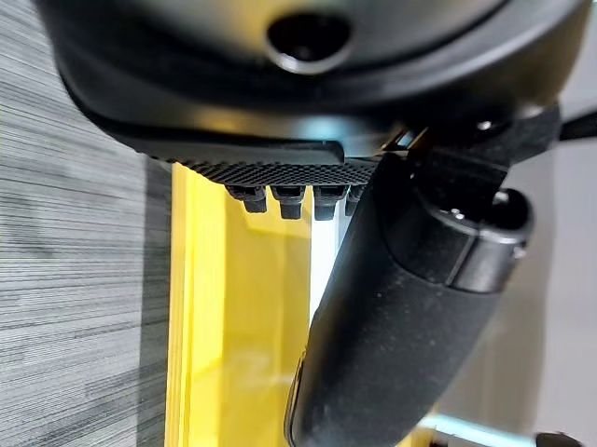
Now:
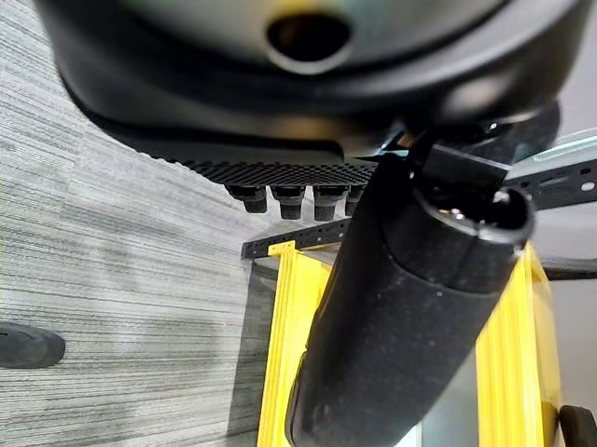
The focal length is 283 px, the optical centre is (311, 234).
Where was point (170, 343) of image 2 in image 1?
[36, 229]
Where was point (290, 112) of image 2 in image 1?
on the gripper
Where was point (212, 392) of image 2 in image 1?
[109, 282]
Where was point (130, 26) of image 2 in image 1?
on the gripper
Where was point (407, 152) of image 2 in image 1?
on the gripper
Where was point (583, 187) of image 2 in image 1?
out of view
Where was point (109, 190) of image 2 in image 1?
out of view
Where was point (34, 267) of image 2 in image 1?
out of view
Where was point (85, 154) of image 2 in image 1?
out of view
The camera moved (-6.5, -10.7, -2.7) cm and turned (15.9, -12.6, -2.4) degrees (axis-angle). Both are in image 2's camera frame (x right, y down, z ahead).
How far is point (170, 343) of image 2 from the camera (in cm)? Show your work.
In image 1: (36, 229)
Lens distortion: small
Without the rotation = (36, 229) rotated by (-15.9, 12.6, 2.4) degrees = (131, 295)
Disparity in y = 295 - 343 = -48 px
Pixels from centre = 295 - 234 = 61 px
Depth = (focal length * move down - pixels from centre * move ahead) / disparity = (283 * (-10.7) - 61 * (-2.7)) / (-48) = (-3028.1 - (-164.7)) / (-48) = -2863.4 / (-48) = 59.7 cm
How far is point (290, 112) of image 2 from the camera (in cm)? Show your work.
In image 1: it moves with the camera, so can't triangulate
Estimated depth ~ 5.5 cm
